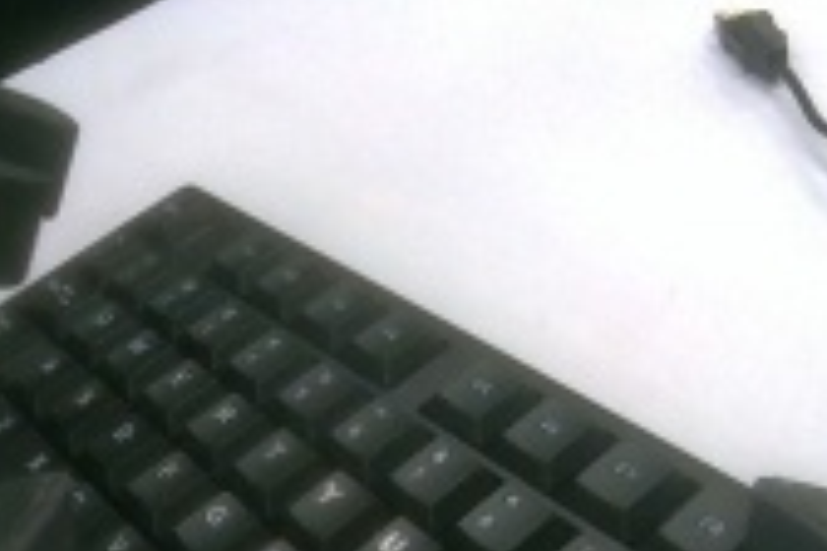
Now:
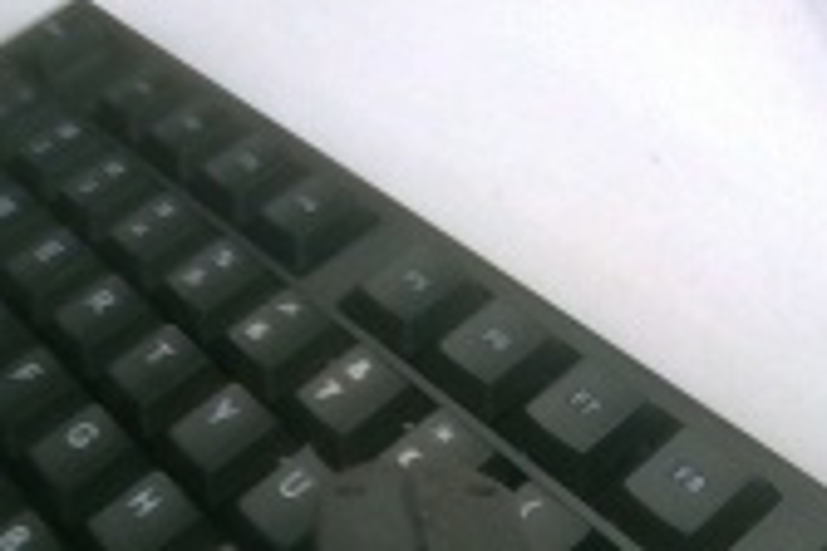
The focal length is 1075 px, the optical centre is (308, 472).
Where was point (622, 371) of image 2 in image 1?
[653, 448]
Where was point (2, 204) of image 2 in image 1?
[137, 344]
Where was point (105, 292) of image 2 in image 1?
[228, 407]
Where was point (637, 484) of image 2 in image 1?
[670, 531]
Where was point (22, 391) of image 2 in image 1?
[164, 484]
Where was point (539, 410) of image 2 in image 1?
[587, 480]
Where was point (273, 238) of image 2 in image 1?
[362, 361]
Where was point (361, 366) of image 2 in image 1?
[441, 454]
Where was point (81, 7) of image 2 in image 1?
[191, 192]
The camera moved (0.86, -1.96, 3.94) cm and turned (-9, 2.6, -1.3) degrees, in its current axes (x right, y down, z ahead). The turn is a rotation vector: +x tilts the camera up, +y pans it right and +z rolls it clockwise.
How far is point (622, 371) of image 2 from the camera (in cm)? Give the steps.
Same point in image 1: (653, 448)
Lens distortion: small
Corrected for the turn = (653, 448) rotated by (9, -2.6, 1.3) degrees = (607, 286)
Disparity in y = 286 - 371 = -85 px
Pixels from centre = 286 - 472 = -186 px
Depth = (focal length × move down - pixels from centre × move ahead) / disparity = (1075 × (-1.96) - (-186) × 3.94) / (-85) = (-2107 - (-732.84)) / (-85) = -1374.16 / (-85) = 16.2 cm
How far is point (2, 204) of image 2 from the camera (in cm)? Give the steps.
Same point in image 1: (137, 344)
Lens distortion: small
Corrected for the turn = (137, 344) rotated by (9, -2.6, 1.3) degrees = (85, 161)
Disparity in x = 85 - 2 = 83 px
Pixels from centre = 85 - 308 = -223 px
Depth = (focal length × move right - pixels from centre × move ahead) / disparity = (1075 × 0.86 - (-223) × 3.94) / 83 = (924.5 - (-878.62)) / 83 = 1803.12 / 83 = 21.7 cm
